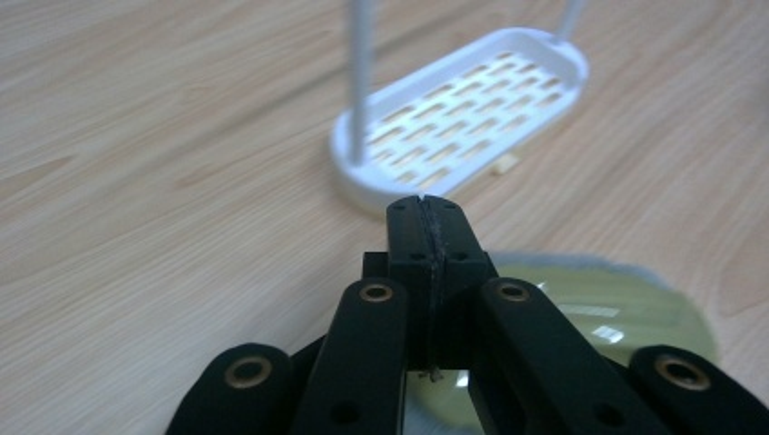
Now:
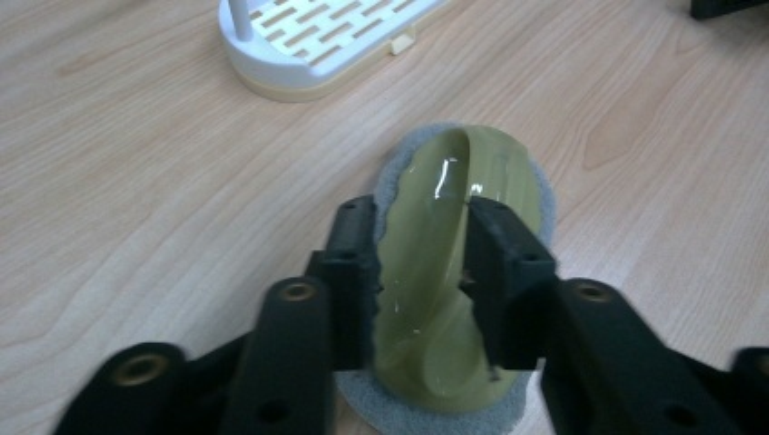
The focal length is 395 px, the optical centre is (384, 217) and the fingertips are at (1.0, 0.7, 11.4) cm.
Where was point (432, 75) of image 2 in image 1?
[540, 196]
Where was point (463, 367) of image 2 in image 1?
out of view
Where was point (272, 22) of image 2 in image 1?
[380, 141]
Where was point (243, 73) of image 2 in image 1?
[350, 194]
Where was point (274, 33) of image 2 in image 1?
[382, 153]
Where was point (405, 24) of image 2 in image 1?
[512, 146]
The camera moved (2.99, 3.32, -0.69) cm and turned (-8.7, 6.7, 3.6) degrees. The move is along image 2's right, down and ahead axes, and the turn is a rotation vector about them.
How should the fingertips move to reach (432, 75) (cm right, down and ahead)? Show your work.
In image 1: (540, 196)
Lens distortion: small
Without the rotation = (540, 196) rotated by (8.7, -6.7, -3.6) degrees = (488, 129)
Shift in x = 488 − 432 = 56 px
Pixels from centre = 488 − 384 = 104 px
Depth = (focal length × move right − pixels from centre × move ahead) / shift = (395 × 2.99 − 104 × (-0.69)) / 56 = (1181.05 − (-71.76)) / 56 = 1252.81 / 56 = 22.4 cm
Right of the camera = (x − centre x) × depth / focal length = (432 − 384) × 22.4 / 395 = 2.7 cm
Down from the camera = (y − centre y) × depth / focal length = (75 − 217) × 22.4 / 395 = -8.1 cm
From the fingertips = (right, down, depth) − fingertips = (2.7, -8.1, 22.4) − (1.0, 0.7, 11.4) = (1.7, -8.8, 11.0) cm
Between the fingers? no
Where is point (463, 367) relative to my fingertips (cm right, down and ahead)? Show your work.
In image 1: out of view, so can't triangulate
Depth ≈ 12.5 cm
Right of the camera = (x − centre x) × depth / focal length = (463 − 384) × 12.5 / 395 = 2.5 cm
Down from the camera = (y − centre y) × depth / focal length = (367 − 217) × 12.5 / 395 = 4.7 cm
From the fingertips = (right, down, depth) − fingertips = (2.5, 4.7, 12.5) − (1.0, 0.7, 11.4) = (1.5, 4.0, 1.1) cm
Between the fingers? no
